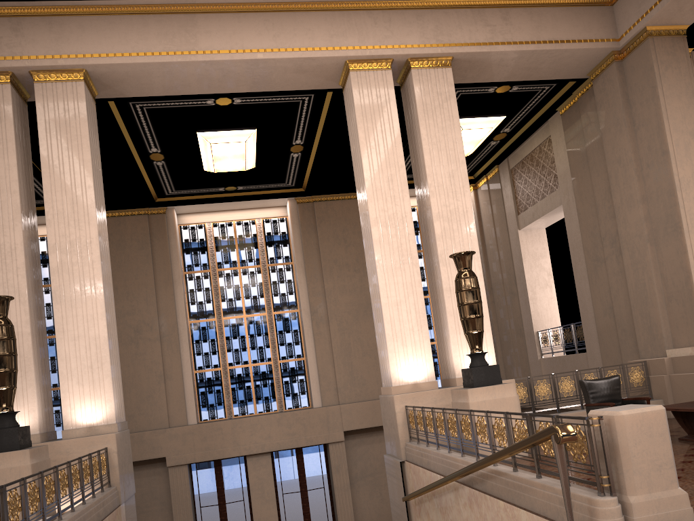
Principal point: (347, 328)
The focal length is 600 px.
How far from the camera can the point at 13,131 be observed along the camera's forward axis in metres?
8.67

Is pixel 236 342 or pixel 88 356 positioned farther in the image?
pixel 236 342

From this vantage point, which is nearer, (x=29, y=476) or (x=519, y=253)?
(x=29, y=476)

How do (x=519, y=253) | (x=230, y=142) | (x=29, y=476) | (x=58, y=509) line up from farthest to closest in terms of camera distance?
(x=519, y=253) → (x=230, y=142) → (x=58, y=509) → (x=29, y=476)

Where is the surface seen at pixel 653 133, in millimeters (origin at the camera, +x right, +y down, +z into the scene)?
(5097, -3240, 9924)

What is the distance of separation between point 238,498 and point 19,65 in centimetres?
1067

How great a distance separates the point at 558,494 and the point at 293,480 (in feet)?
38.5

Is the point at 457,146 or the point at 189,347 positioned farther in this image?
the point at 189,347

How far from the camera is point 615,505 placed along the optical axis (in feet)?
12.9

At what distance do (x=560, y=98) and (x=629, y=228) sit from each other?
11.4ft

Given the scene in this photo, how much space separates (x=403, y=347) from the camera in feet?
30.4

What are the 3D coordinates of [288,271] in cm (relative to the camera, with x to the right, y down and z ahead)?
(-163, -159, 1656)

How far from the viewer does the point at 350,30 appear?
9517 mm

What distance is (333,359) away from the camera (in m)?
15.9

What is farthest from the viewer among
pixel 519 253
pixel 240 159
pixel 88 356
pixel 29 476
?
pixel 519 253

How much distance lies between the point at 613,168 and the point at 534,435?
838cm

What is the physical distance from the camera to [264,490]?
15055 mm

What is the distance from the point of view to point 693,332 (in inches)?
376

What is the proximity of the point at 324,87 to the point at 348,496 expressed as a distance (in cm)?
979

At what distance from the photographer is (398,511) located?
9136 mm

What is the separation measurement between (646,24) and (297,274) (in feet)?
31.2

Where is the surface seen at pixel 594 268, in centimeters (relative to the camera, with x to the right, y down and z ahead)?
(497, -120, 1197)

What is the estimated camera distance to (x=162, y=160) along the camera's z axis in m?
12.9
